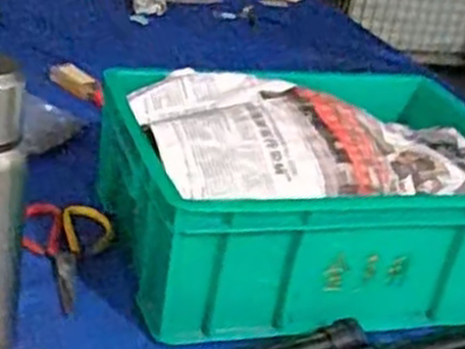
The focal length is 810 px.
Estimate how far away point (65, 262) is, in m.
0.797
